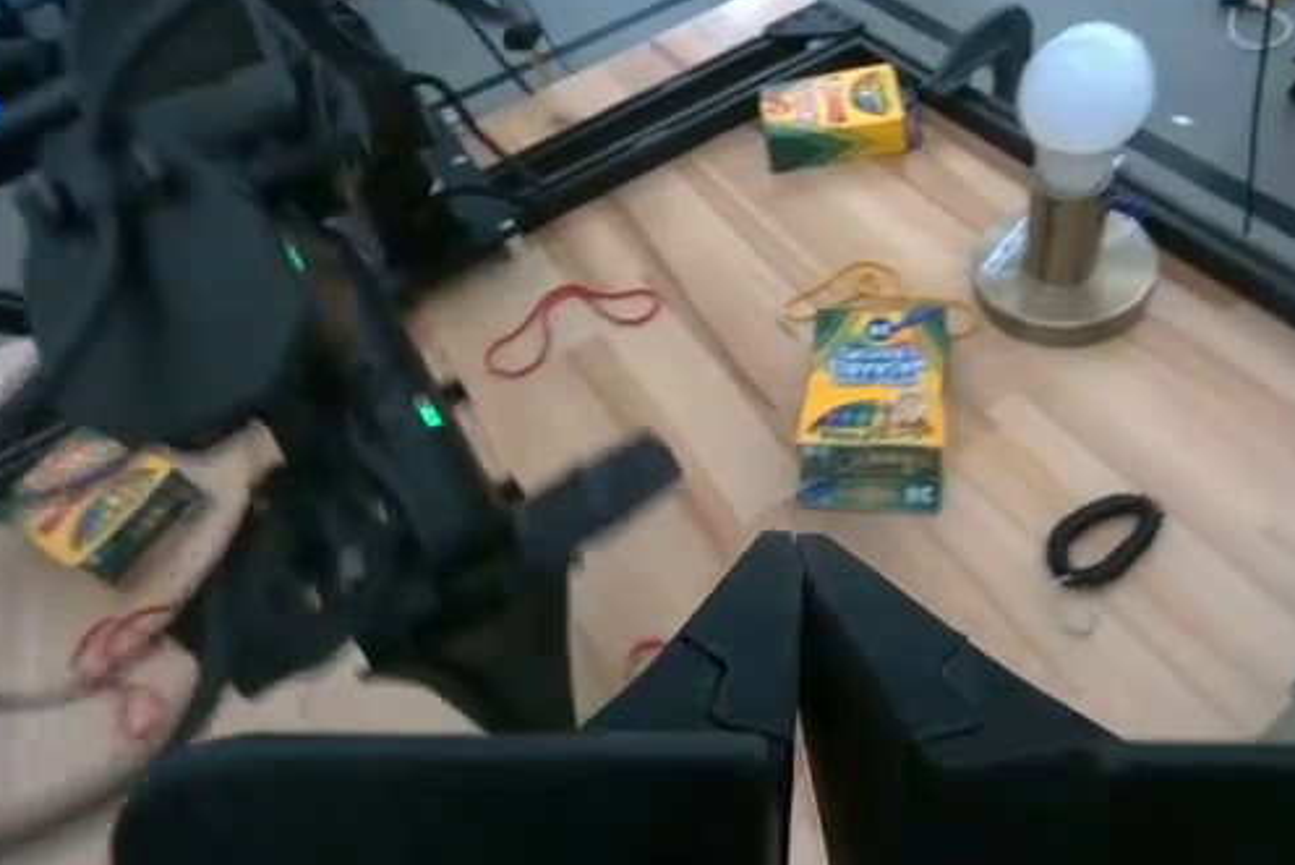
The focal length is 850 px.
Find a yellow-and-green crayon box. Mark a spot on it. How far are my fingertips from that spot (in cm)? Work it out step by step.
Where the fingertips would meet: pixel (808, 564), depth ≈ 10.9 cm
Yellow-and-green crayon box: pixel (842, 116), depth ≈ 58.6 cm
Ahead = object depth − fingertip depth = 58.6 − 10.9 = 47.7 cm
Right of the fingertips ≈ 7.0 cm
Down from the fingertips ≈ -22.9 cm
Straight-line distance = √(ahead² + right² + down²) = √(47.7² + 7.0² + (-22.9)²) = 53.4 cm
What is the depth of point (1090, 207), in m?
0.423
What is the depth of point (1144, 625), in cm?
35.6
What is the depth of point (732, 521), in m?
0.429
